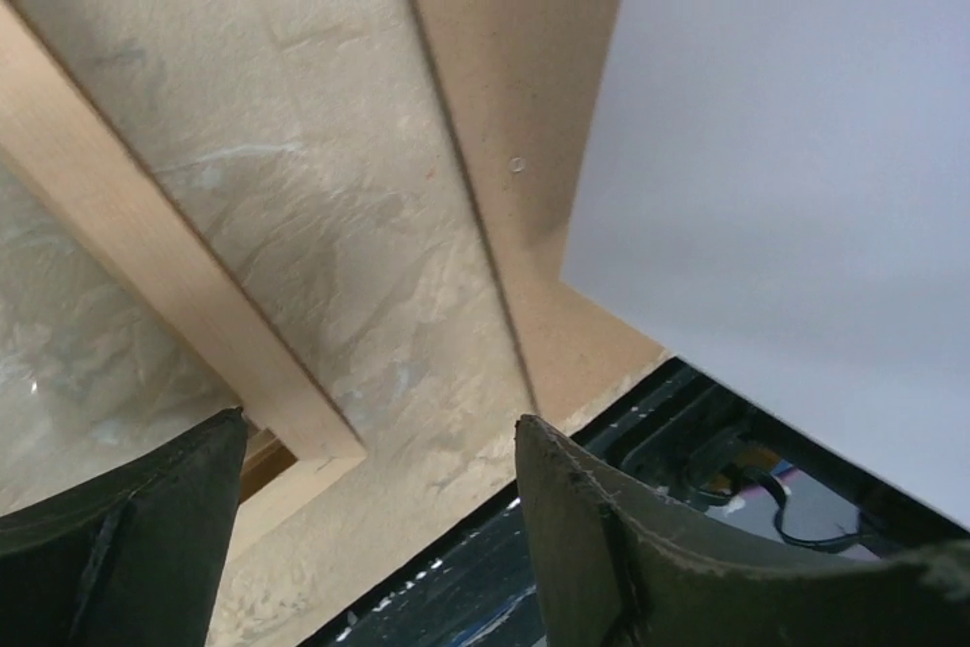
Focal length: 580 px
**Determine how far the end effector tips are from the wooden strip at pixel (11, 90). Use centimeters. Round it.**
Roughly 10 cm.

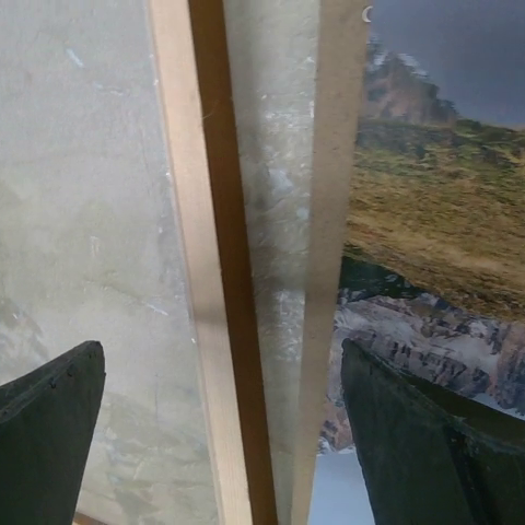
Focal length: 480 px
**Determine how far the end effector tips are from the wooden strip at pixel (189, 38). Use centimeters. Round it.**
Roughly 9 cm.

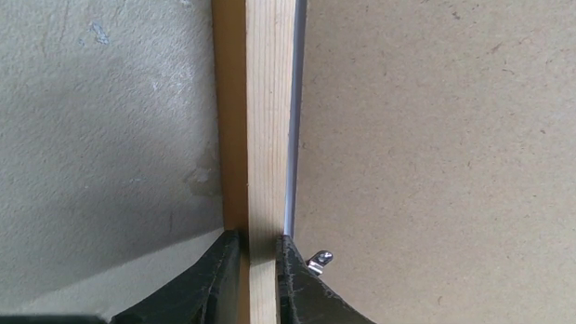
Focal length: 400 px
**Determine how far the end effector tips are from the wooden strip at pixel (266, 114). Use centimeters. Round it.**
Roughly 5 cm.

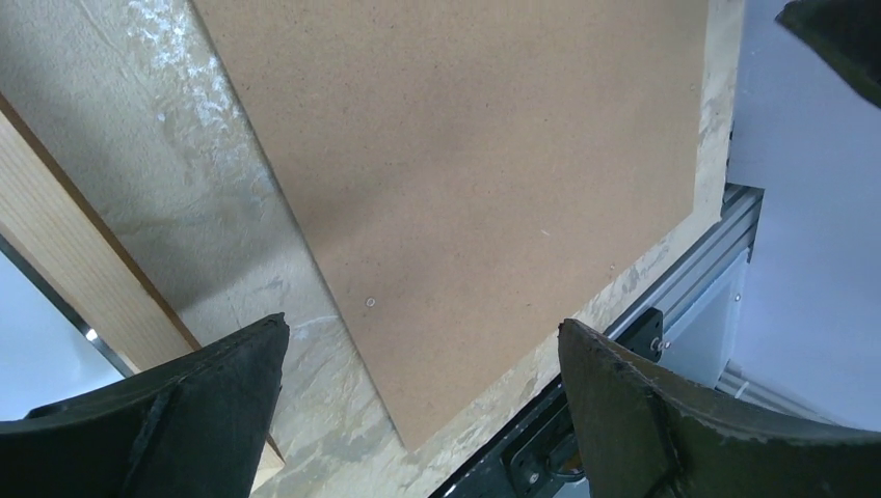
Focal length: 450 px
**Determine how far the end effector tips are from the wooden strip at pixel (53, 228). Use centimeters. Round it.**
Roughly 10 cm.

